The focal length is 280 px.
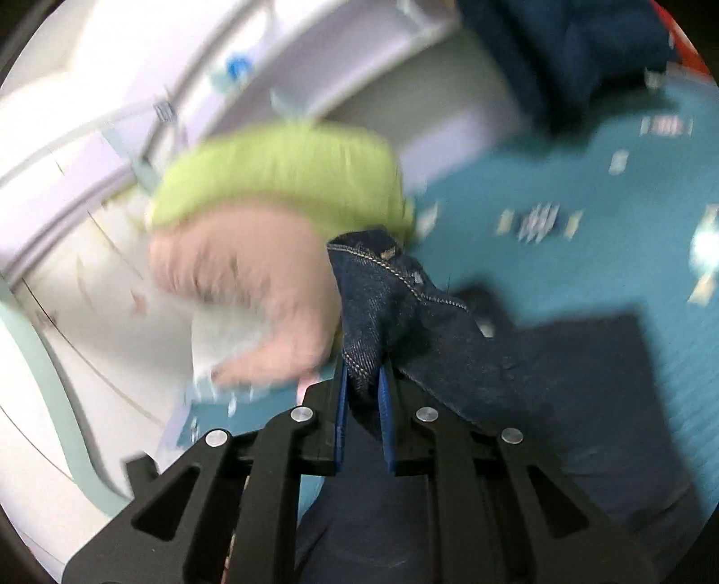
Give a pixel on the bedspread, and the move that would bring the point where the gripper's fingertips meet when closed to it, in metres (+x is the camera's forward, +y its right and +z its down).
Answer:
(585,203), offset (0.260, 0.449, -0.216)

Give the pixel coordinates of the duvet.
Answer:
[278,180]

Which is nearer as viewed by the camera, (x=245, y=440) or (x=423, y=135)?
(x=245, y=440)

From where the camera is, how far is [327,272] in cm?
52.7

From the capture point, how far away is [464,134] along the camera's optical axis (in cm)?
72.4

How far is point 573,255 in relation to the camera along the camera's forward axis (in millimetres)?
353

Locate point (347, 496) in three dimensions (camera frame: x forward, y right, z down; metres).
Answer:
(0.320, -0.016, 0.288)

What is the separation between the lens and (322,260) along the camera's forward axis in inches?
20.56

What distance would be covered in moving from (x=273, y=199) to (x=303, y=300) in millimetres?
214

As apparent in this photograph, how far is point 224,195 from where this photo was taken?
540 millimetres

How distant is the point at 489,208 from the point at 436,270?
0.219m

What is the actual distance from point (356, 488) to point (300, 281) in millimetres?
358

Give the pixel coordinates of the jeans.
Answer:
(395, 297)

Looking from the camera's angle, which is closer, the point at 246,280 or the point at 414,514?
the point at 414,514

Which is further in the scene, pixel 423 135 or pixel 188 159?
pixel 423 135

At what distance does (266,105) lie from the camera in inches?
28.10

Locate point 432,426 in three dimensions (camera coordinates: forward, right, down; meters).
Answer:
(0.070, 0.021, 0.037)

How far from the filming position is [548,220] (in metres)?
0.439

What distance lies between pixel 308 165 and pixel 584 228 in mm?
575

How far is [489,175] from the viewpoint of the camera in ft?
2.319
